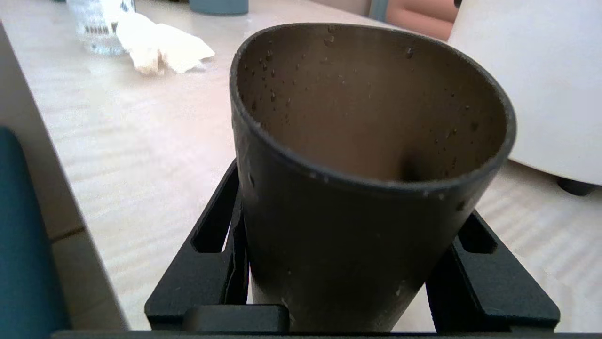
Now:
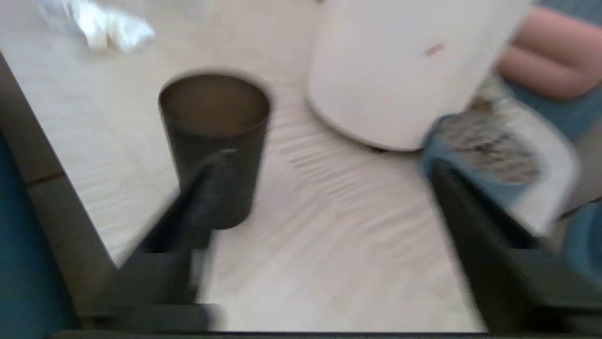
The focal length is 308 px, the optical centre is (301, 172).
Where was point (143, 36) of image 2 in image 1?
[200, 54]
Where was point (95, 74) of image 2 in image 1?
[142, 99]
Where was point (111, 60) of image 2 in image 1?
[162, 84]
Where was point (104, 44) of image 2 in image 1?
[154, 64]
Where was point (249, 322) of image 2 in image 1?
out of view
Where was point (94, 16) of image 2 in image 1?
[143, 31]
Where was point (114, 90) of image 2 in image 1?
[169, 118]
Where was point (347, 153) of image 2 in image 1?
[534, 196]
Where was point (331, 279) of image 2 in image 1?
out of view
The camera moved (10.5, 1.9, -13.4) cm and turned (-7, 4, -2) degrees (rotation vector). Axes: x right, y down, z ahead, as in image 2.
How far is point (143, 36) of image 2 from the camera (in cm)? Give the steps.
Same point in image 1: (200, 54)
Lens distortion: small
Without the rotation = (200, 54) rotated by (7, -4, 2) degrees = (174, 0)
Shift in y = 0 − 36 = -36 px
Pixels from centre = 0 − 172 = -172 px
Depth = (focal length × move down − pixels from centre × move ahead) ÷ shift = (308 × 1.9 − (-172) × (-13.4)) ÷ (-36) = (585.2 − 2304.8) ÷ (-36) = -1719.6 ÷ (-36) = 47.8 cm
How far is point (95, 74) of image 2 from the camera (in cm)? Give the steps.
Same point in image 1: (142, 99)
Lens distortion: small
Without the rotation = (142, 99) rotated by (7, -4, 2) degrees = (110, 47)
Shift in y = 47 − 74 = -27 px
Pixels from centre = 47 − 172 = -125 px
Depth = (focal length × move down − pixels from centre × move ahead) ÷ shift = (308 × 1.9 − (-125) × (-13.4)) ÷ (-27) = (585.2 − 1675) ÷ (-27) = -1089.8 ÷ (-27) = 40.4 cm
